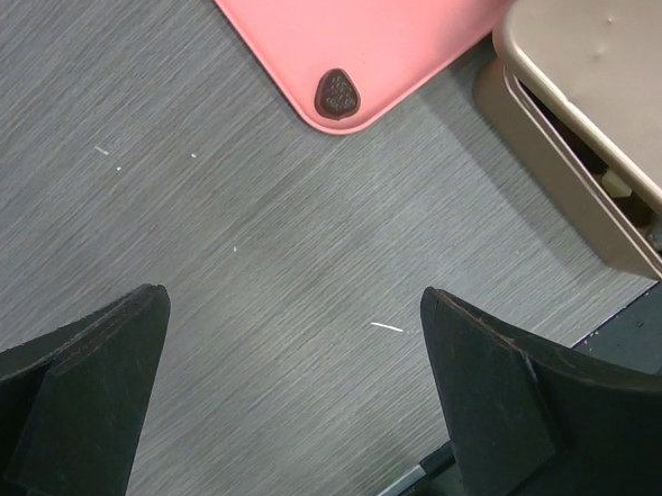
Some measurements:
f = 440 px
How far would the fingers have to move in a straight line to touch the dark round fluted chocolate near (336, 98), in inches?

About 7 inches from the dark round fluted chocolate near (336, 98).

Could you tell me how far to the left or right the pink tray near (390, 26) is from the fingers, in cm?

Best guess: 6 centimeters right.

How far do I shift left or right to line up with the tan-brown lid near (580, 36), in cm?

I'd say 15 centimeters right.

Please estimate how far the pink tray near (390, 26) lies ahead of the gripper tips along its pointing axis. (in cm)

About 22 centimeters, forward only.

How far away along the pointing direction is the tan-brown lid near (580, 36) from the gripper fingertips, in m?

Still 0.15 meters.

